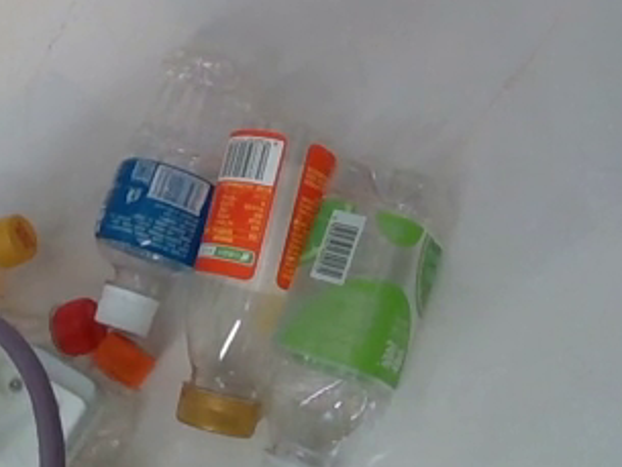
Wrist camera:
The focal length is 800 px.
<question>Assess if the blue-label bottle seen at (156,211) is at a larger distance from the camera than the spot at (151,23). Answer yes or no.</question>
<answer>no</answer>
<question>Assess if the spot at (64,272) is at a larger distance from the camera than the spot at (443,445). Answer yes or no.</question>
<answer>yes</answer>
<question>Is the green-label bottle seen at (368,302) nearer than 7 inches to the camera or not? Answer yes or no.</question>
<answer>no</answer>
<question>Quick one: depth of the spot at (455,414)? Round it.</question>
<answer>roughly 15 inches</answer>
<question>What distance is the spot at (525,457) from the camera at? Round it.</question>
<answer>roughly 15 inches</answer>
